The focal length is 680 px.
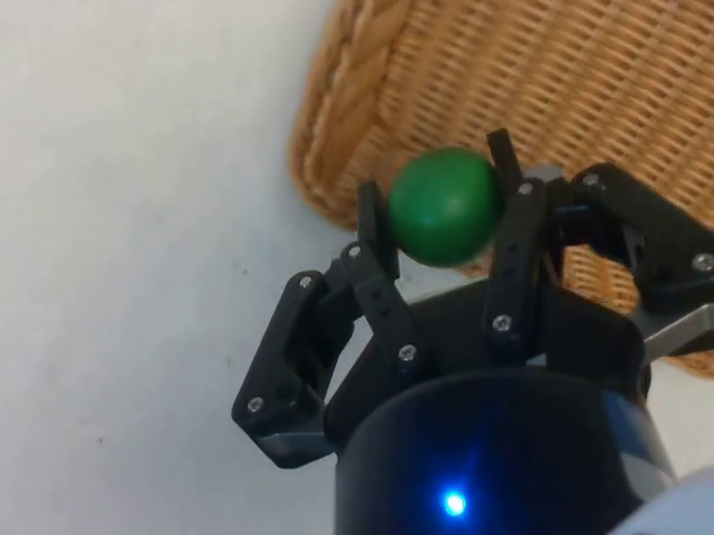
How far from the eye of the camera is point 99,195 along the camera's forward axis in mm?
375

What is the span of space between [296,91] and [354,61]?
0.066 m

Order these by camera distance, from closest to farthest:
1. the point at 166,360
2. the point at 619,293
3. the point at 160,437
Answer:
the point at 619,293, the point at 166,360, the point at 160,437

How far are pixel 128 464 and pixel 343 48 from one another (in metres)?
0.335

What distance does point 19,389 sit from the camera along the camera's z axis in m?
0.443

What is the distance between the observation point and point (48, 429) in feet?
1.510

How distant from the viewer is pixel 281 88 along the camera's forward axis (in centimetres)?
34.5

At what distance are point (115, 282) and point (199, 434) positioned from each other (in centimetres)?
12.4

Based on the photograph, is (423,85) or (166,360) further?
(166,360)

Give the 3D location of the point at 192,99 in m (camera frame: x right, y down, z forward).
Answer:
(-0.085, -0.092, 0.348)

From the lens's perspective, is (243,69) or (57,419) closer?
(243,69)

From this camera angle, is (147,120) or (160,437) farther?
(160,437)

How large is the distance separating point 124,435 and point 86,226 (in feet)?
0.512

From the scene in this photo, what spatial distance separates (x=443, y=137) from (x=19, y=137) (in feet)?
0.726

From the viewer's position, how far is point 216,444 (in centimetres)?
46.7

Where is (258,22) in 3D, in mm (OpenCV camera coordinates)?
(-49, -124, 330)

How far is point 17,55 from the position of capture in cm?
33.8

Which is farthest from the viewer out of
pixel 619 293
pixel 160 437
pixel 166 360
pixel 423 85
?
pixel 160 437

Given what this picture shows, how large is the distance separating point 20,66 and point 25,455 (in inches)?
10.64

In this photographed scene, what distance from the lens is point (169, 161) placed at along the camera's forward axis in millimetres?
365

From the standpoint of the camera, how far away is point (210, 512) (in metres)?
0.500

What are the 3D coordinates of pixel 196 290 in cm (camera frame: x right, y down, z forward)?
(-9.7, 0.6, 40.5)

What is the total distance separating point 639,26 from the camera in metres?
0.322
